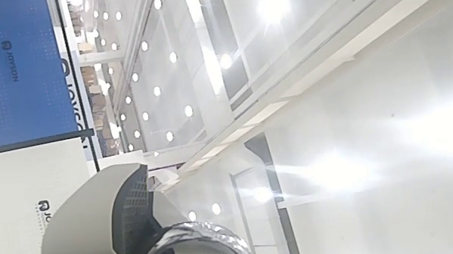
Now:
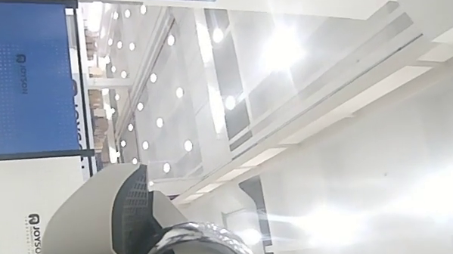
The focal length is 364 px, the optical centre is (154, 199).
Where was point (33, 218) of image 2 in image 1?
[43, 205]
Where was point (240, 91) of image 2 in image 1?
[234, 47]
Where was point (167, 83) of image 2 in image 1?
[159, 49]
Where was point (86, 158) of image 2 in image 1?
[87, 138]
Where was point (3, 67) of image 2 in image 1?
out of view
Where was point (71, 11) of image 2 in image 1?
out of view
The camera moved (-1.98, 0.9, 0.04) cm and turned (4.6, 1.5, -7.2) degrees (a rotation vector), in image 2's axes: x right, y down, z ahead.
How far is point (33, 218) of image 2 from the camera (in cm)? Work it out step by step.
Match in image 1: (43, 205)
Lens distortion: small
Corrected for the turn = (43, 205) rotated by (-4.6, -1.5, 7.2) degrees = (30, 220)
Disparity in x = 30 - 33 = -3 px, too small to triangulate
Estimated depth ≈ 310.4 cm
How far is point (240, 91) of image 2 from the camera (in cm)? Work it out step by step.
Match in image 1: (234, 47)
Lens distortion: small
Corrected for the turn = (234, 47) rotated by (-4.6, -1.5, 7.2) degrees = (238, 91)
Disparity in x = 238 - 240 = -2 px, too small to triangulate
Estimated depth ≈ 613.3 cm
